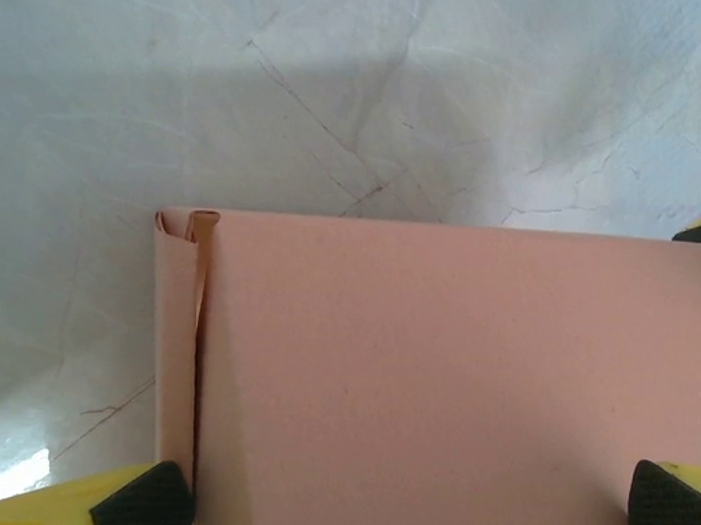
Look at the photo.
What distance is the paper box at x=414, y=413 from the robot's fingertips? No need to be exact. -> It measures 2 centimeters.
